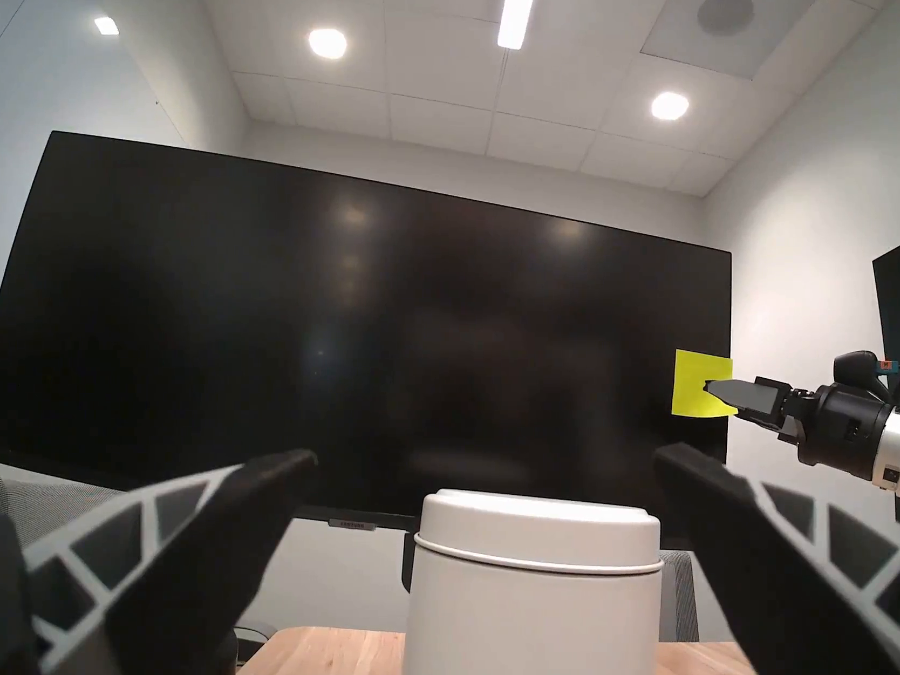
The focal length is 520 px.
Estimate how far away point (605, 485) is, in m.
0.554
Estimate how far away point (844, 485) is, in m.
1.861
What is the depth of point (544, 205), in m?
3.355
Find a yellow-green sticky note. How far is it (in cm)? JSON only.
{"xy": [694, 370], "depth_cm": 59.9}
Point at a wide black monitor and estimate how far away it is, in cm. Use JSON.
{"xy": [205, 310], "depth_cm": 51.0}
